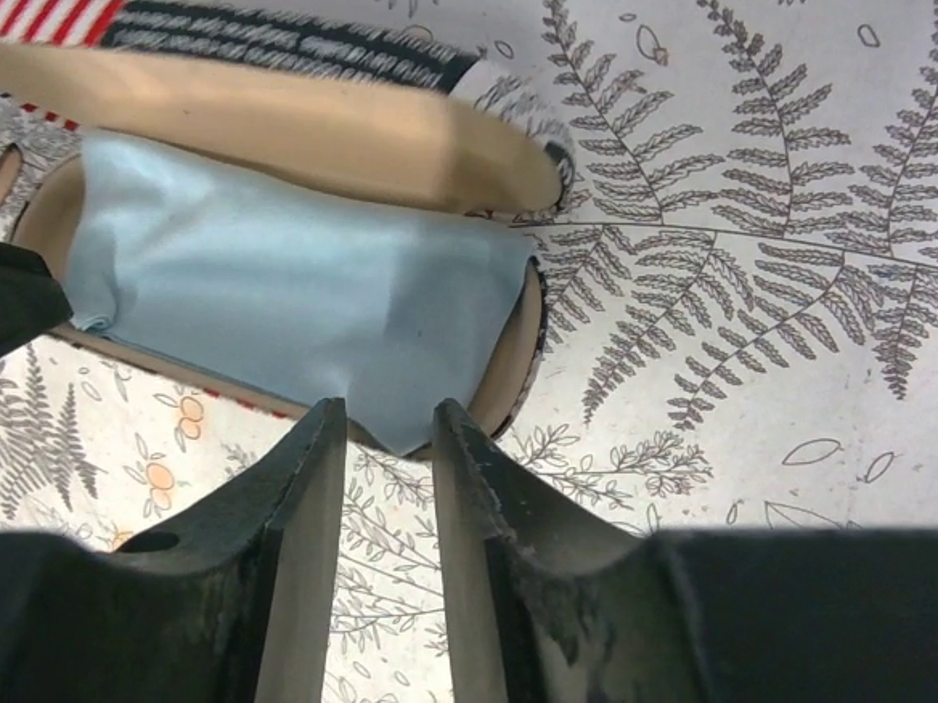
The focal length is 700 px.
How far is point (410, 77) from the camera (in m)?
0.134
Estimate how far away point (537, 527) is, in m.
0.079
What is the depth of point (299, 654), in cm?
8.6
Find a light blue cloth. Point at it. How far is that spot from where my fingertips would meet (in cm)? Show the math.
Where the fingertips would meet: at (386, 411), depth ≈ 14.9 cm
Light blue cloth: at (305, 292), depth ≈ 17.4 cm
Forward = object depth - fingertip depth = 17.4 - 14.9 = 2.5 cm
Right of the fingertips ≈ -2.0 cm
Down from the fingertips ≈ -2.7 cm
Total distance = √(forward² + right² + down²) = √(2.5² + (-2.0)² + (-2.7)²) = 4.2 cm
